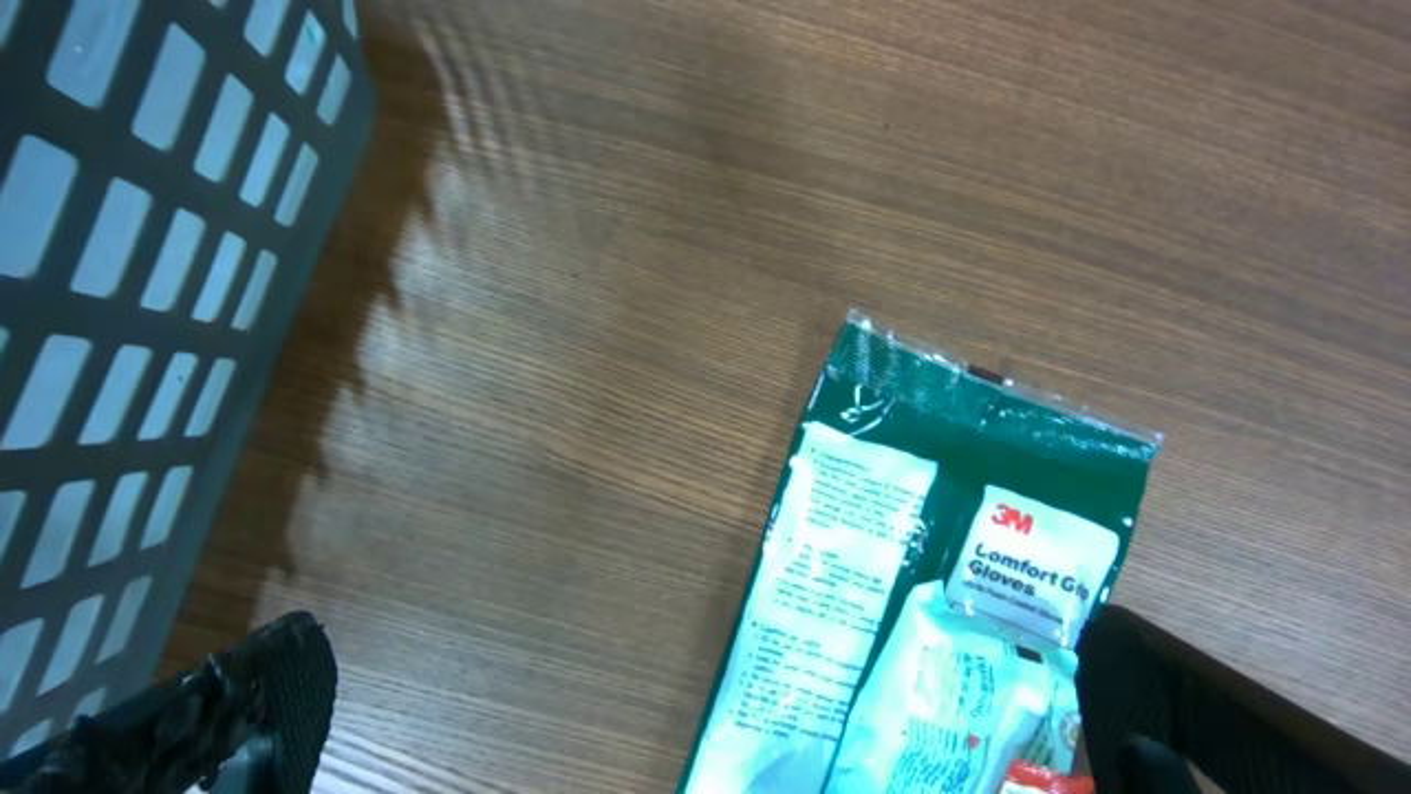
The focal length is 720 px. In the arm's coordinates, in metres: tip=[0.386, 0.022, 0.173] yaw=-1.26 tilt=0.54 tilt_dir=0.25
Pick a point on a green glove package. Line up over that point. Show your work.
Green glove package: at (953, 517)
Going straight down, the gripper lands at: (686, 525)
Gap right in the picture ≈ 0.100 m
Gap up in the picture ≈ 0.005 m
Picture right, in the arm's axes = (cos(yaw), sin(yaw)) = (cos(-1.26), sin(-1.26)) = (0.306, -0.952)
Picture up, in the arm's axes = (-sin(yaw), cos(yaw)) = (0.952, 0.306)
Move = gap right · picture right + gap up · picture up = 0.100 · (0.306, -0.952) + 0.005 · (0.952, 0.306) = (0.035, -0.094) m
Target = tip + move = (0.386, 0.022) + (0.035, -0.094) = (0.421, -0.072) m
Distance to move = √(0.035² + (-0.094)²) = 0.100 m
Lined up to begin with (within 0.02 m)? 0.100 ≥ 0.02, so no
